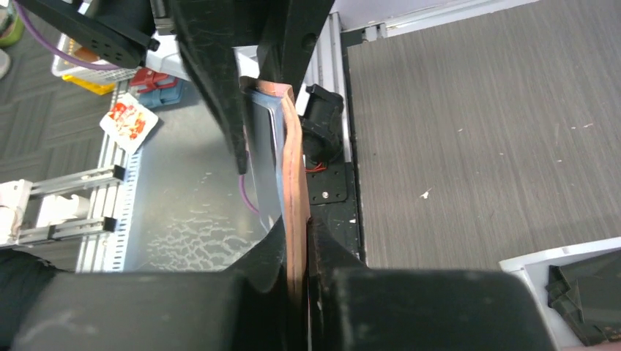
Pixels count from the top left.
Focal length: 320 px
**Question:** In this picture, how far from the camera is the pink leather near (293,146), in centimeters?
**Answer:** 11.2

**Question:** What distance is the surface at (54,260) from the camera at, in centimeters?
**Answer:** 71.6

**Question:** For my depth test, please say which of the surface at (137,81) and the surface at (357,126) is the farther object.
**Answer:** surface at (137,81)

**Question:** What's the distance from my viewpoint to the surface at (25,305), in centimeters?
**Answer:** 67.3

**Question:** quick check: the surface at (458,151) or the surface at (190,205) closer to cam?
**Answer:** surface at (458,151)

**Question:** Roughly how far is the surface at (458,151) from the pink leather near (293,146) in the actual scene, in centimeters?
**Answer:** 45.1

